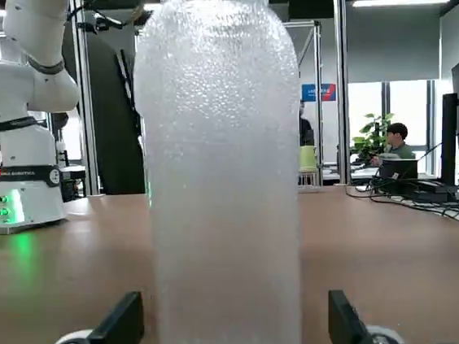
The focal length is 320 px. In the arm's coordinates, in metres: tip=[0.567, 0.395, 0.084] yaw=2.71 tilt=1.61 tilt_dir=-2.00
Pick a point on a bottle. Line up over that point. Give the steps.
Bottle: at (224, 183)
Going straight down, the gripper lands: below the image
Offset right in the image ≈ 0.000 m
Offset up in the image ≈ -0.044 m (measured in the arm's xy plane; from this camera angle, the point appears above the landing spot)
Image right, in the arm's axes = (cos(yaw), sin(yaw)) = (cos(2.71), sin(2.71)) = (-0.908, 0.418)
Image up, in the arm's axes = (-sin(yaw), cos(yaw)) = (-0.418, -0.908)
Move = offset right * image right + offset up * image up = 0.000 * (-0.908, 0.418) + (-0.044) * (-0.418, -0.908) = (0.018, 0.040) m
New position = tip + move = (0.567, 0.395) + (0.018, 0.040) = (0.585, 0.435) m
Distance to move = sqrt(0.018^2 + 0.040^2) = 0.044 m
Already lined up (within 0.02 m)? 0.044 >= 0.02, so no
